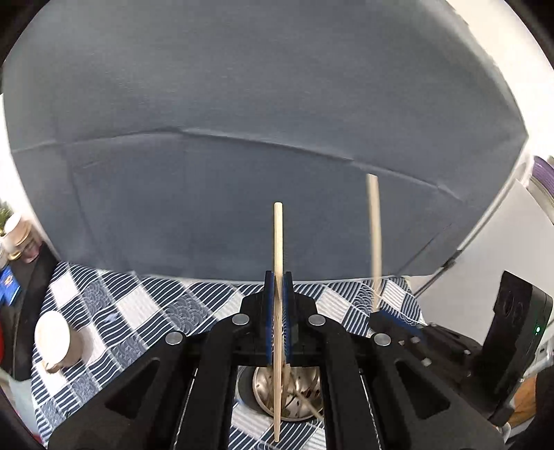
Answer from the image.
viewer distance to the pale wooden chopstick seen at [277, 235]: 13.4cm
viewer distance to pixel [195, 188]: 25.9cm
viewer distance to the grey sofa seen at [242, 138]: 22.2cm
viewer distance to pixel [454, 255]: 58.5cm
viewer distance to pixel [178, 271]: 38.8cm
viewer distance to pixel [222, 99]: 18.6cm
